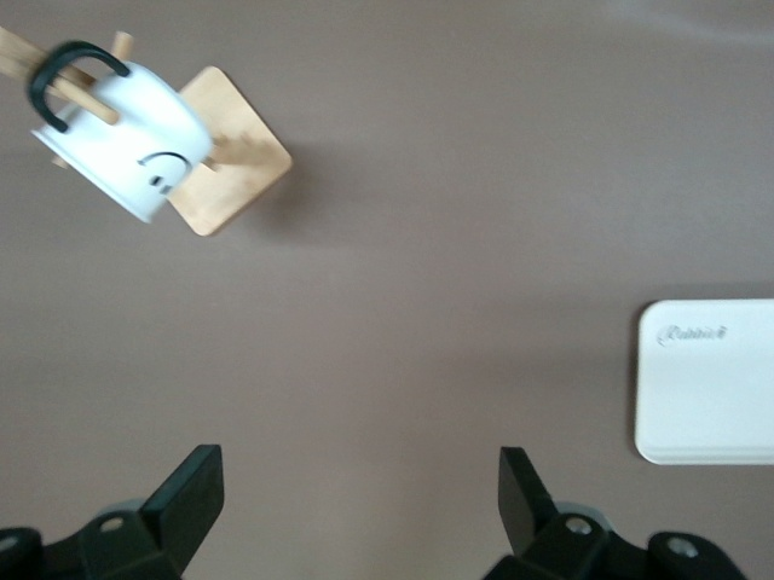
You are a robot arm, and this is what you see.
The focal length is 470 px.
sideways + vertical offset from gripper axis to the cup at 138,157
17.0 cm left; 14.5 cm up

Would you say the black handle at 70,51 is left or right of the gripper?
left

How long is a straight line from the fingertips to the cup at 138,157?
about 28.6 cm

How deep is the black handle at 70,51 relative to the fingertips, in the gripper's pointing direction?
about 15.7 cm

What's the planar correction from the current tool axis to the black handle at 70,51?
19.8 cm left; 20.8 cm up

